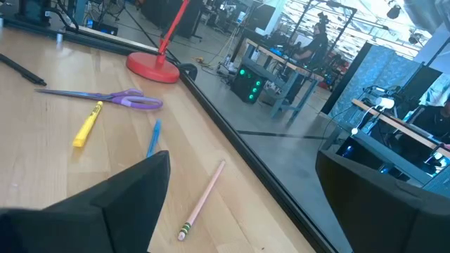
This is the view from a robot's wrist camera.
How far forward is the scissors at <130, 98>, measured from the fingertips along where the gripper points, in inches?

13.8 in more.

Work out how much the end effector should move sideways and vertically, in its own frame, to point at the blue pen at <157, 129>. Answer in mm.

You'd move 131 mm to the left and 92 mm down.

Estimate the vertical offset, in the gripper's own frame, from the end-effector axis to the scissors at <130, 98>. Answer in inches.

It's 2.0 in down.

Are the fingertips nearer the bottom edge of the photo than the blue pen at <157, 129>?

Yes.

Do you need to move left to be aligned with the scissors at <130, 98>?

yes

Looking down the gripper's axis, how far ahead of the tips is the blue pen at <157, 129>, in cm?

It's 28.4 cm.

